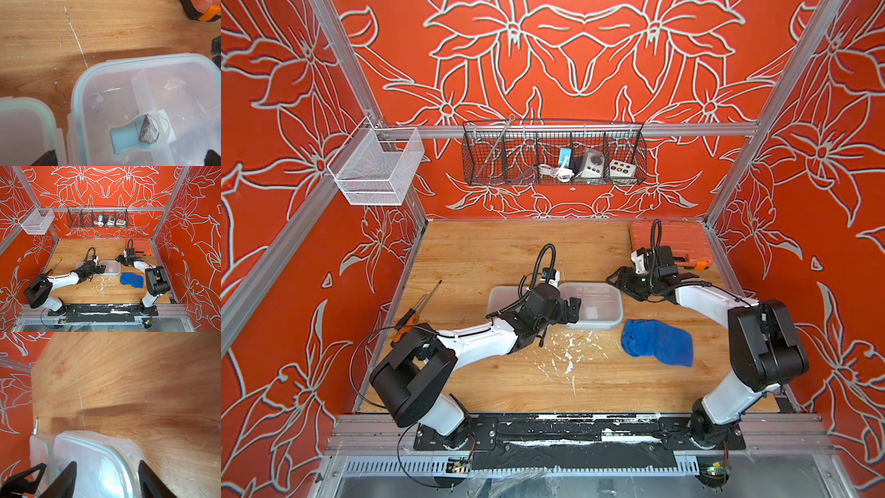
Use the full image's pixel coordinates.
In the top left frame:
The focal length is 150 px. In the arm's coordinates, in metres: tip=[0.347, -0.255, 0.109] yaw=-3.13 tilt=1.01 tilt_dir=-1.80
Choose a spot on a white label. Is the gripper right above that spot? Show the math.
White label: at (168, 129)
Spot straight below the gripper: (99, 159)
Gap right in the picture ≈ 0.097 m
Gap up in the picture ≈ 0.036 m
Picture right, in the arm's axes = (cos(yaw), sin(yaw)) = (cos(-3.13), sin(-3.13)) = (-1.000, -0.012)
Picture up, in the arm's axes = (-sin(yaw), cos(yaw)) = (0.012, -1.000)
Move = gap right × picture right + gap up × picture up = 0.097 × (-1.000, -0.012) + 0.036 × (0.012, -1.000) = (-0.097, -0.037) m
New position = tip + move = (0.347, -0.255) + (-0.097, -0.037) = (0.250, -0.292) m
Length of the move = √((-0.097)² + (-0.037)²) = 0.104 m
Lined up (within 0.02 m)? 0.104 ≥ 0.02, so no
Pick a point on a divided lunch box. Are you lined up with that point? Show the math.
Divided lunch box: at (177, 105)
Spot straight below the gripper: (99, 159)
Gap right in the picture ≈ 0.120 m
Gap up in the picture ≈ 0.071 m
Picture right, in the arm's axes = (cos(yaw), sin(yaw)) = (cos(-3.13), sin(-3.13)) = (-1.000, -0.012)
Picture up, in the arm's axes = (-sin(yaw), cos(yaw)) = (0.012, -1.000)
Move = gap right × picture right + gap up × picture up = 0.120 × (-1.000, -0.012) + 0.071 × (0.012, -1.000) = (-0.119, -0.072) m
New position = tip + move = (0.347, -0.255) + (-0.119, -0.072) = (0.228, -0.327) m
Length of the move = √((-0.119)² + (-0.072)²) = 0.139 m
Lined up (within 0.02 m)? 0.139 ≥ 0.02, so no
